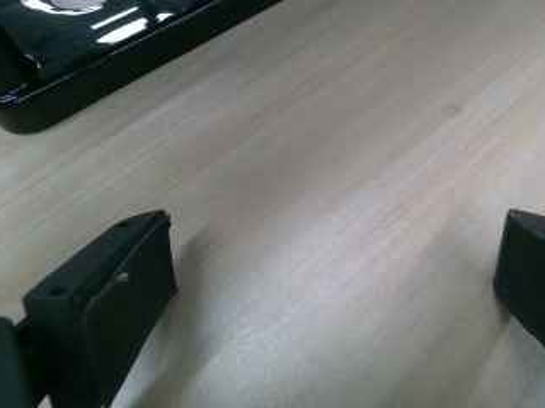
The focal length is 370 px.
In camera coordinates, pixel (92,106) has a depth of 0.133 meters.
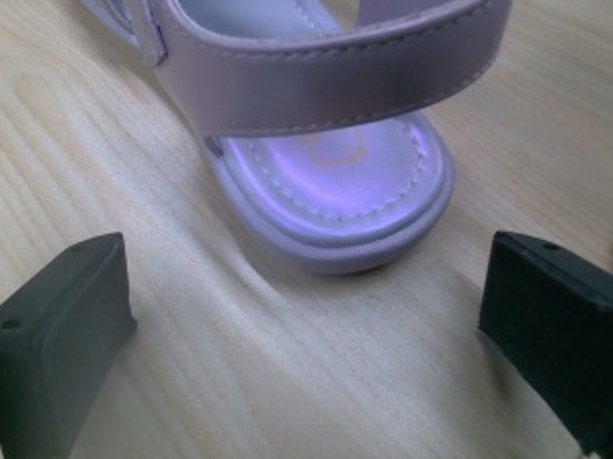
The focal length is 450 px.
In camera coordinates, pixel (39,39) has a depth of 0.142 meters.
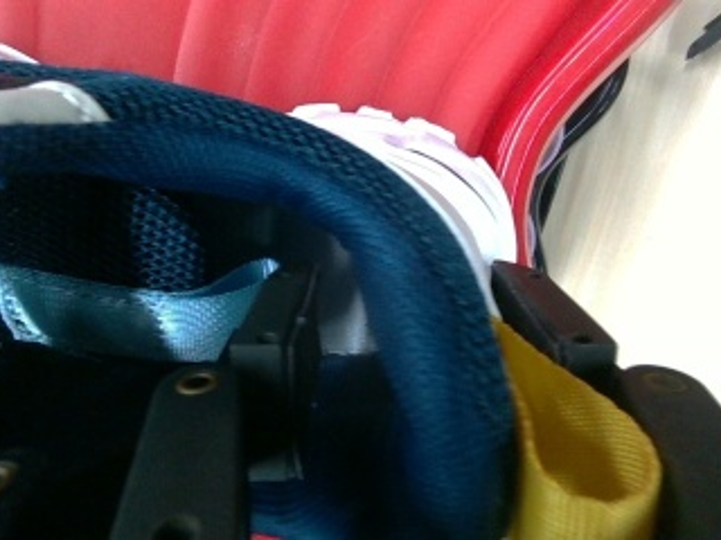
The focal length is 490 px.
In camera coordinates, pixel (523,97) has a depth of 0.139 meters.
